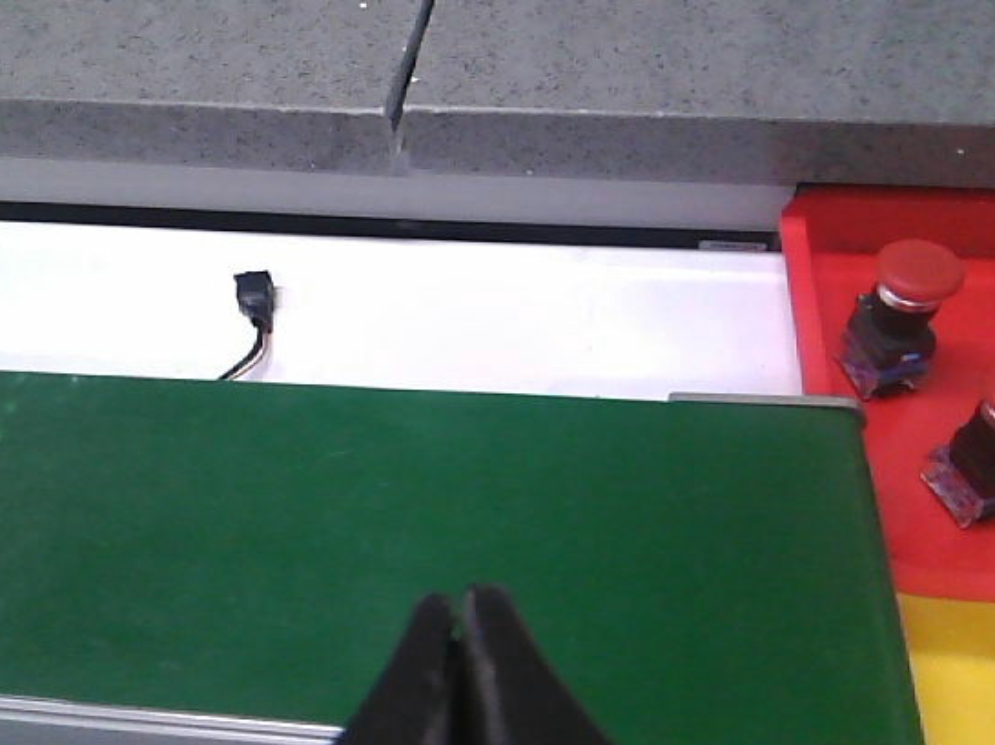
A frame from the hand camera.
[request] my fingertips and the small black connector @ (252,286), less than 700 mm apart?
(1) Yes
(2) No
[reply] 1
[request] Is the red button @ (921,272) found on the right side of the jaws from the camera's view?
(1) Yes
(2) No
[reply] 1
[request] What is the forward (approach-axis) distance from the jaw tips to the red button @ (921,272)?
(1) 447 mm
(2) 202 mm
(3) 301 mm
[reply] 3
